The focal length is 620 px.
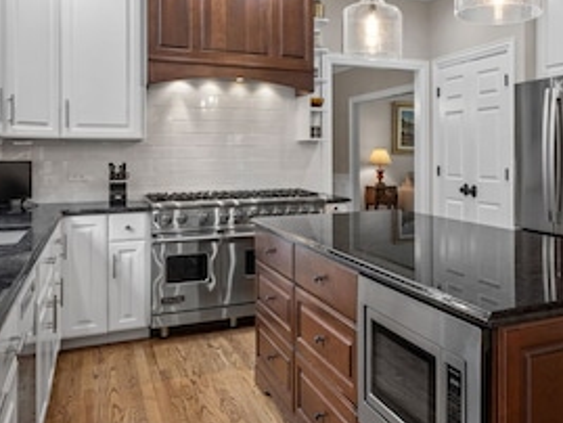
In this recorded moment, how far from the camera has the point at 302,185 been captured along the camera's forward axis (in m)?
5.35

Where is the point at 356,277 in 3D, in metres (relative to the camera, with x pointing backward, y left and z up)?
(-2.10, -0.26, -0.22)

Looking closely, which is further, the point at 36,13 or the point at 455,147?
the point at 455,147

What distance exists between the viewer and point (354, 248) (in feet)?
7.25

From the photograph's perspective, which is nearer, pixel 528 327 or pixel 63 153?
pixel 528 327

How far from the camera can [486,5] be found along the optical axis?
6.64 feet

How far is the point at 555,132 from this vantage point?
388 cm

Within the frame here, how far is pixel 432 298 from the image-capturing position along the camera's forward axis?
1.53m

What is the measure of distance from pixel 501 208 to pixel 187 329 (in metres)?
2.47

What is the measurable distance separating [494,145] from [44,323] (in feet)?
10.8

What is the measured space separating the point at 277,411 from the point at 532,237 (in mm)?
1549

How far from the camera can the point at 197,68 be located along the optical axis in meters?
4.57

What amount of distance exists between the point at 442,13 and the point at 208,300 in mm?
3150

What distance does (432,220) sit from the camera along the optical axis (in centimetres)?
284

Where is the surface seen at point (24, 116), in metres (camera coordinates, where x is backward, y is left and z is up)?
(-4.28, 1.58, 0.62)

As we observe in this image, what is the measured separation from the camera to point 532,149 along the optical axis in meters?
4.11

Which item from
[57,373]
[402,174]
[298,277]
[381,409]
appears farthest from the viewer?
[402,174]

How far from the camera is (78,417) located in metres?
3.28

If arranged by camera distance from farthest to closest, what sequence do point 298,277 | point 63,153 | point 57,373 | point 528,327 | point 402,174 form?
point 402,174
point 63,153
point 57,373
point 298,277
point 528,327

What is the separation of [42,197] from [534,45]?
12.1 feet

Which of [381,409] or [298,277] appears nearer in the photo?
[381,409]

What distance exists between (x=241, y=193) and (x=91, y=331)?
1423 millimetres

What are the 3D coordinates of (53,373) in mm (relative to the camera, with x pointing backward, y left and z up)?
(-3645, 1148, -832)
